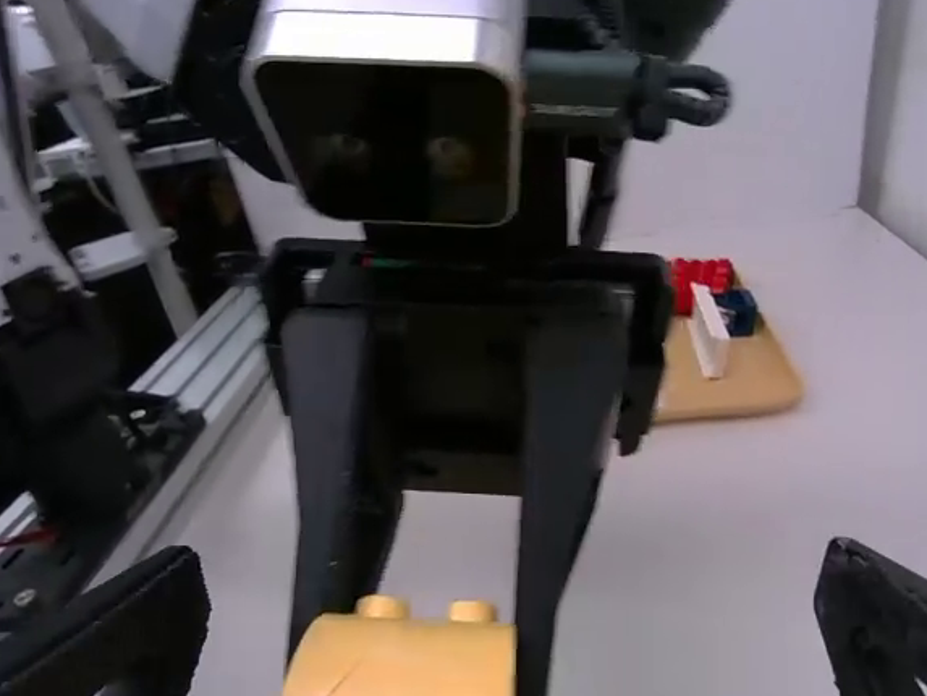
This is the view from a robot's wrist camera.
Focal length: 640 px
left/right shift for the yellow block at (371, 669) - left by 0.8 inches
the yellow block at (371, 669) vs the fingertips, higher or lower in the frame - lower
